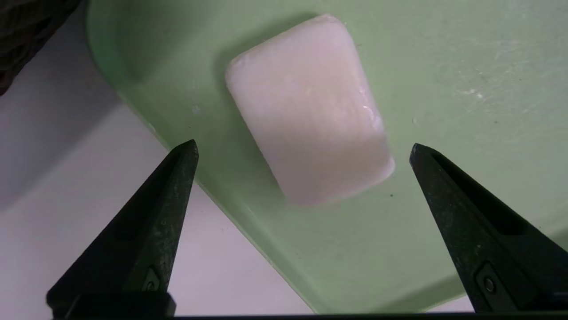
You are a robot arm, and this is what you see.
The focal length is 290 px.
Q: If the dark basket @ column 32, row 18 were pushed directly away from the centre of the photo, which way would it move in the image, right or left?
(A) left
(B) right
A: (A)
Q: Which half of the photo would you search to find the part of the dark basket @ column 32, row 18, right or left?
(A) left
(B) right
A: (A)
